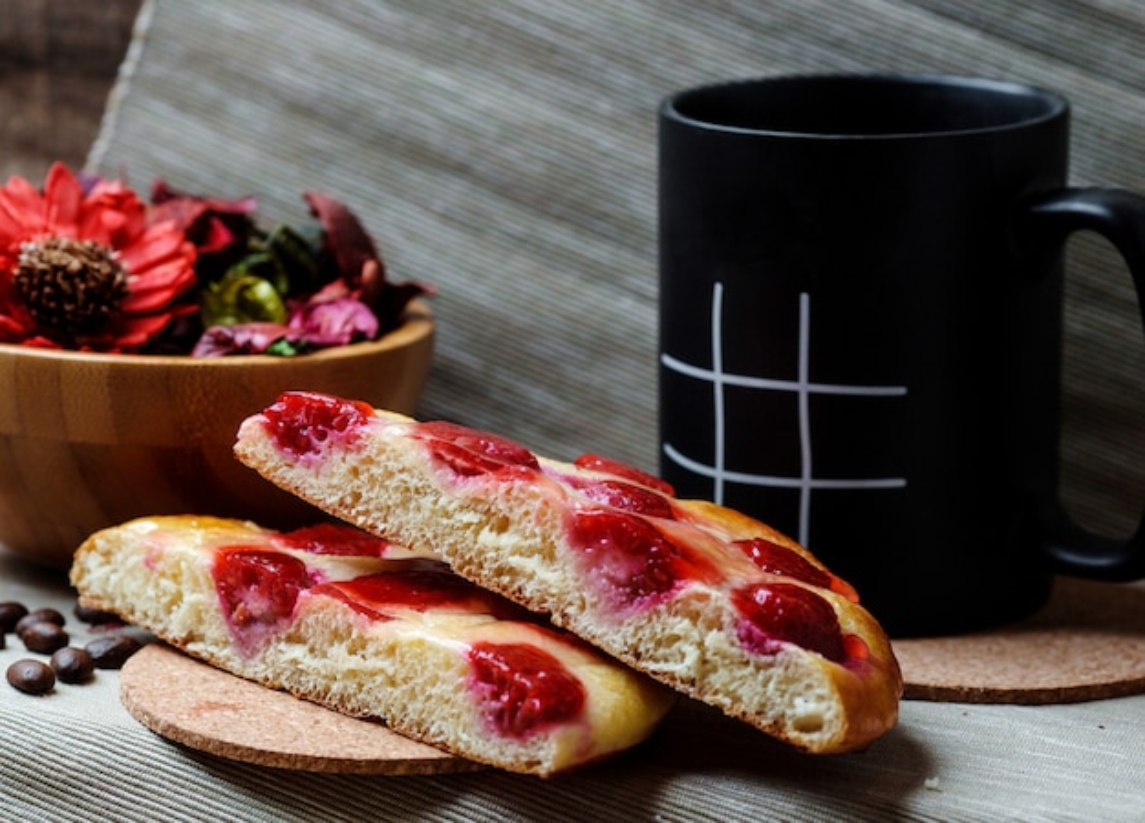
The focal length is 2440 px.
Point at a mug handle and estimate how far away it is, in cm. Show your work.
Position in the image: (1129, 242)
Opposite edges: (1085, 191), (1100, 578)
Apparent span = √((1100 - 1085)² + (578 - 191)²) = 387 px
Physical span ≈ 7.7 cm
Distance from the camera = focal length · physical span / apparent span = 2440 · 7.7 / 387 = 48.5 cm
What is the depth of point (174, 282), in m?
0.55
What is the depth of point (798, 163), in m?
0.48
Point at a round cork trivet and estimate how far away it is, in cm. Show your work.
Position in the image: (266, 721)
Opposite edges: (119, 684), (474, 769)
Apparent span = √((474 - 119)² + (769 - 684)²) = 365 px
Physical span ≈ 6.8 cm
Distance from the camera = focal length · physical span / apparent span = 2440 · 6.8 / 365 = 45.5 cm
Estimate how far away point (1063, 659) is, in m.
0.50
